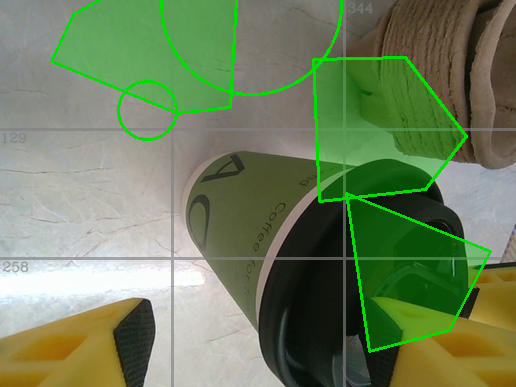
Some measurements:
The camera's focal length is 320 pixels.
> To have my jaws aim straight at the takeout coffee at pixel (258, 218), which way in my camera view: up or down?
Up.
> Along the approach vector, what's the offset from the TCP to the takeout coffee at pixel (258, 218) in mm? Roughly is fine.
Approximately 28 mm.
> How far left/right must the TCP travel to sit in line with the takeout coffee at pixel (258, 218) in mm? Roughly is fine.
1 mm to the right.
